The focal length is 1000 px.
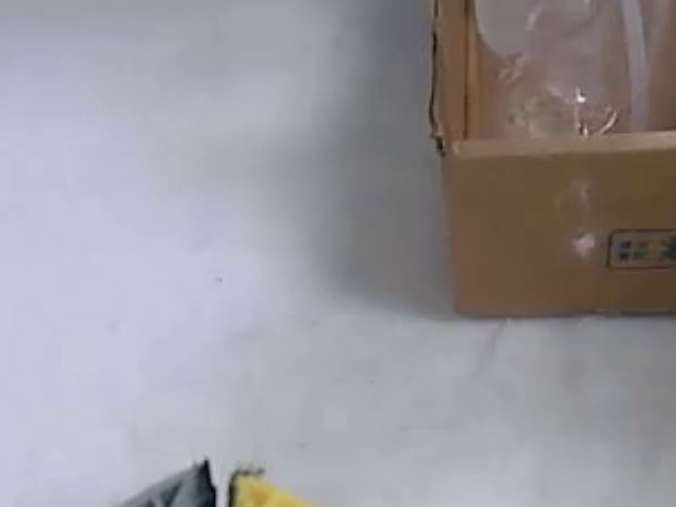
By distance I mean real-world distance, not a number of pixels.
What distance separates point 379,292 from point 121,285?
8.0 cm

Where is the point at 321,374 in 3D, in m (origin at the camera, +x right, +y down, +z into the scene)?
(-0.004, 0.033, 0.270)

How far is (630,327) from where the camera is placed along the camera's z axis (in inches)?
10.40

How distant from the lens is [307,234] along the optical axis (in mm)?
303

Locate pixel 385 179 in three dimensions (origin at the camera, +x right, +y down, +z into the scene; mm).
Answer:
(15, -23, 312)

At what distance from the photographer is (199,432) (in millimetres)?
266

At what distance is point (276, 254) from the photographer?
30.0 cm

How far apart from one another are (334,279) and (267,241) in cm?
2.7

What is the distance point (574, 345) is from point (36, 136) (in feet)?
0.663

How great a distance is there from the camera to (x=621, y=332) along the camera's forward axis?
0.863ft

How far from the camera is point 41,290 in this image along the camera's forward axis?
30.7 centimetres

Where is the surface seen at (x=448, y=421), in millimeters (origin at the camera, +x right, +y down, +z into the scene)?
(28, 43, 255)

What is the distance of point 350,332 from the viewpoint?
0.278 m

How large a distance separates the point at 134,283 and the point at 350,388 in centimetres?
7.9

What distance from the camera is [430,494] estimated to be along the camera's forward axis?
24.3 centimetres

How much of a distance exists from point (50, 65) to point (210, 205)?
0.107 meters

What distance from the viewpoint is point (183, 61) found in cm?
36.7

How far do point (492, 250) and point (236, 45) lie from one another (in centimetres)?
15.6
